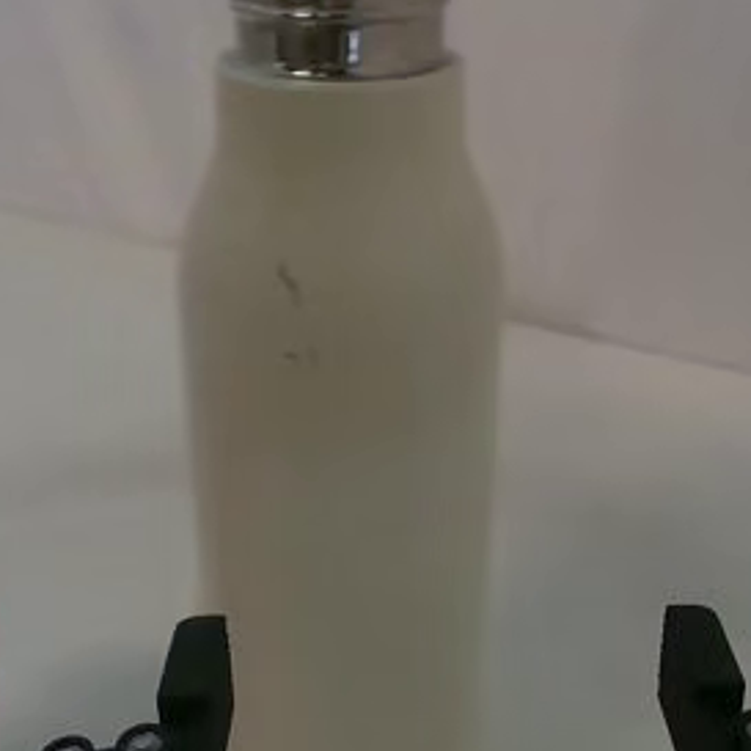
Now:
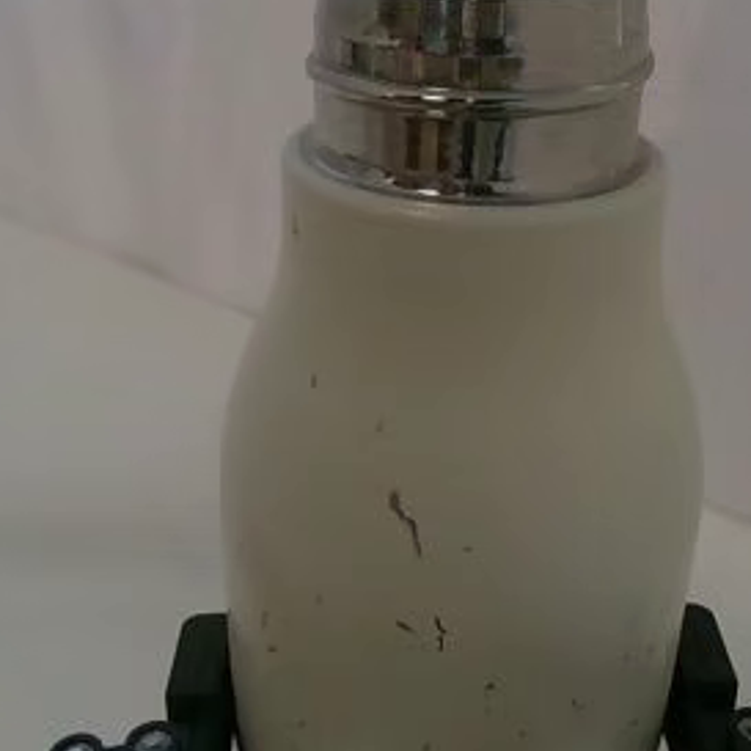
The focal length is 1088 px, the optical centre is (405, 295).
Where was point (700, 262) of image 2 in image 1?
[678, 139]
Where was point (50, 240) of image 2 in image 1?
[94, 236]
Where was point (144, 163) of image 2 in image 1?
[166, 145]
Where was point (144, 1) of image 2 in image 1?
out of view
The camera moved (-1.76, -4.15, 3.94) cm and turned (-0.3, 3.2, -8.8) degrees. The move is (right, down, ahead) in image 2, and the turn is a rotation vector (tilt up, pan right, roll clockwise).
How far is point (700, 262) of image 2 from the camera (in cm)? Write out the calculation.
In image 1: (678, 139)
Lens distortion: small
With the camera's turn undone = (678, 139) rotated by (0.3, -3.2, 8.8) degrees = (635, 174)
Parallax in y = 174 - 262 = -88 px
Pixels from centre = 174 - 295 = -121 px
Depth = (focal length * move down - pixels from centre * move ahead) / parallax = (1088 * (-4.15) - (-121) * 3.94) / (-88) = (-4515.2 - (-476.74)) / (-88) = -4038.46 / (-88) = 45.9 cm
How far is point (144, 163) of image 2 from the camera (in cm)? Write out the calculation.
In image 1: (166, 145)
Lens distortion: small
With the camera's turn undone = (166, 145) rotated by (0.3, -3.2, 8.8) degrees = (128, 97)
Parallax in y = 97 - 163 = -66 px
Pixels from centre = 97 - 295 = -198 px
Depth = (focal length * move down - pixels from centre * move ahead) / parallax = (1088 * (-4.15) - (-198) * 3.94) / (-66) = (-4515.2 - (-780.12)) / (-66) = -3735.08 / (-66) = 56.6 cm
